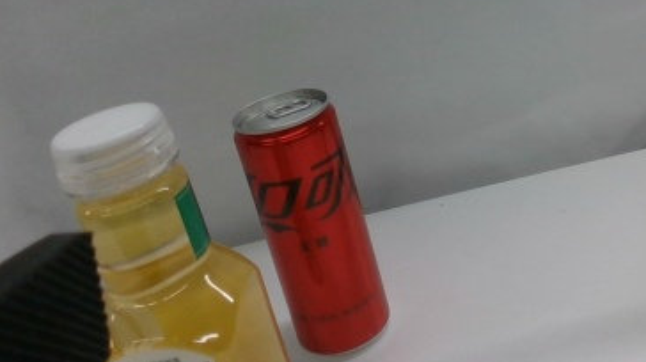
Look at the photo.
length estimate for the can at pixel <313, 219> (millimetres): 153
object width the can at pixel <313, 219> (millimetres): 53
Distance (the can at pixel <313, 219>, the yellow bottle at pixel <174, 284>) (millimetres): 144
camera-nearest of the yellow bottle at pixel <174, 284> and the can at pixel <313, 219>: yellow bottle
